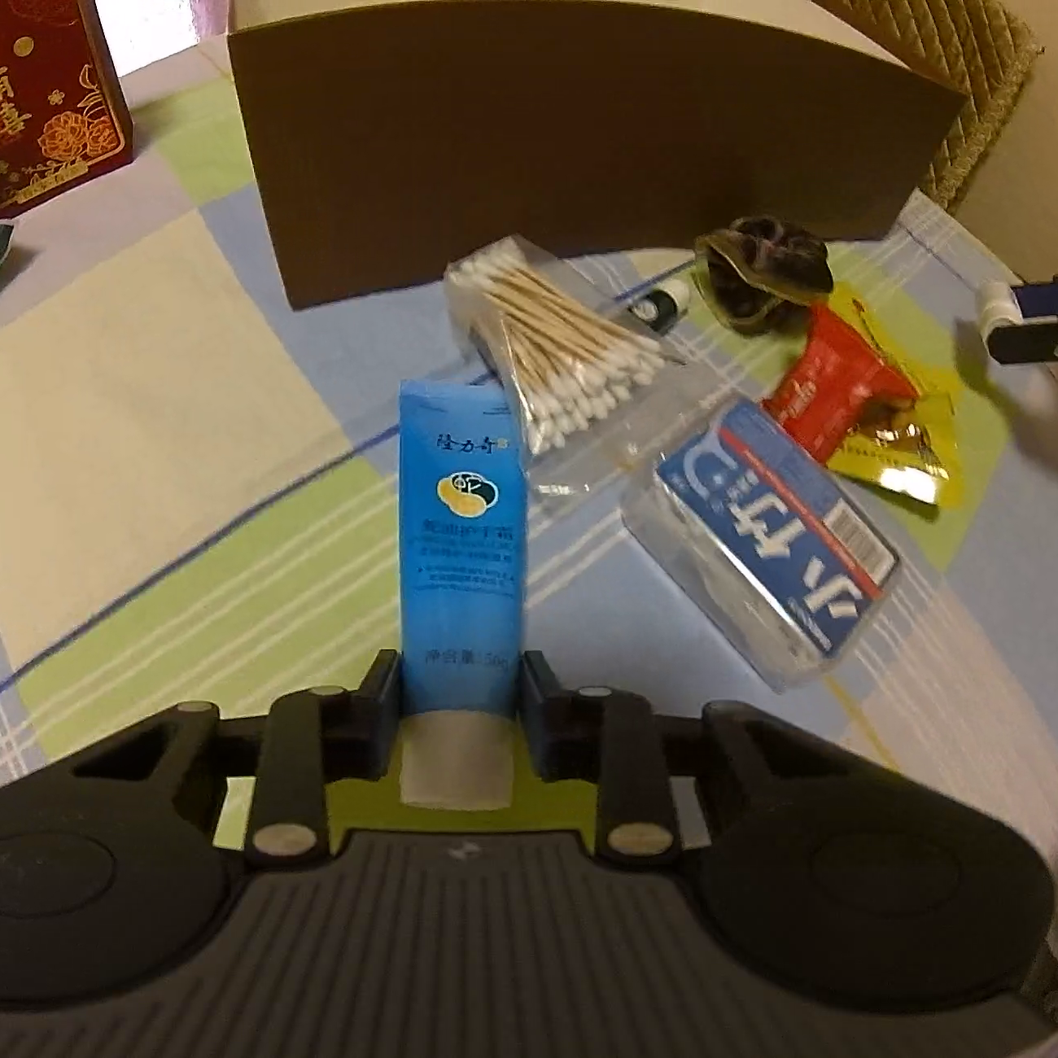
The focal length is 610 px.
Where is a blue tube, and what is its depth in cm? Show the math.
Location: (483, 570)
Edges: (400, 548), (525, 548)
Span in the image = 525 - 400 = 125 px
True span ≈ 3.2 cm
Distance = focal length * true span / span in the image = 610 * 3.2 / 125 = 15.6 cm
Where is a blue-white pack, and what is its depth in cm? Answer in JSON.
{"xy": [736, 512], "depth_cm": 15.9}
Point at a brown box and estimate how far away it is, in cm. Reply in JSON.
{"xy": [416, 133], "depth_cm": 16.6}
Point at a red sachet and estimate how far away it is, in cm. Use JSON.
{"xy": [818, 402], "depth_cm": 17.9}
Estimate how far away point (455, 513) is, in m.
0.15
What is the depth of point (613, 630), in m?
0.17
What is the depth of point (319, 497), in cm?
19.1
